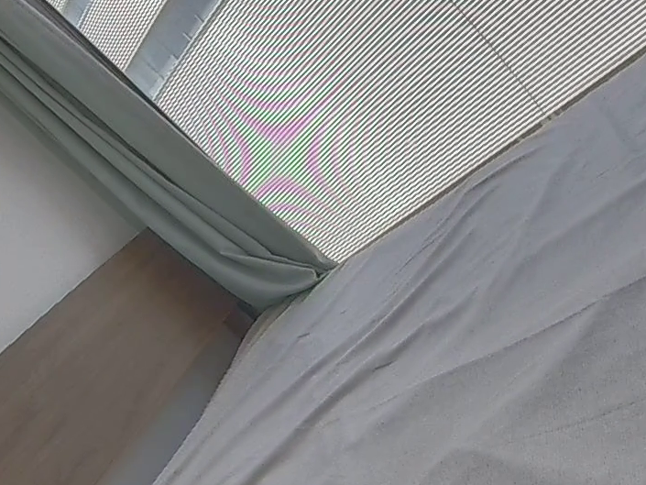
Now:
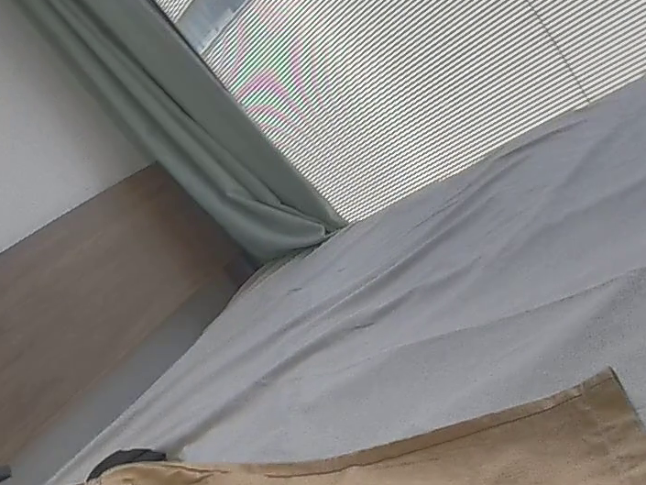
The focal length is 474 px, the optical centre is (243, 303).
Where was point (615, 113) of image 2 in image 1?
[567, 136]
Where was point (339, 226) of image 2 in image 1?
[329, 268]
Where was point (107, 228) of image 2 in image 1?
[111, 299]
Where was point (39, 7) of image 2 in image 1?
[12, 93]
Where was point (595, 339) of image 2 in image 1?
[584, 356]
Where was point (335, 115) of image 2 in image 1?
[310, 163]
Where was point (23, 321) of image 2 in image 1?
[49, 401]
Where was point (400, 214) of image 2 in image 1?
[387, 249]
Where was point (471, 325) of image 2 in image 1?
[481, 355]
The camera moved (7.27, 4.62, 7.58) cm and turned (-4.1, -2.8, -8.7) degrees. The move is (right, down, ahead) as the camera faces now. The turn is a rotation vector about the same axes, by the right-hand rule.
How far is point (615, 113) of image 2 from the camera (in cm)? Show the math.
Same point in image 1: (567, 136)
Lens distortion: too large to triangulate
Depth: about 61.2 cm
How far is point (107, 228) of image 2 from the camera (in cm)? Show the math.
Same point in image 1: (111, 299)
Lens distortion: small
With the camera's turn undone = (111, 299) rotated by (4.1, 2.8, 8.7) degrees = (140, 247)
Shift in x = 140 - 107 = 33 px
Pixels from centre = 140 - 243 = -103 px
Depth = (focal length * move right - pixels from centre * move ahead) / shift = (474 * 7.27 - (-103) * 7.58) / 33 = (3445.98 - (-780.74)) / 33 = 4226.72 / 33 = 128.1 cm
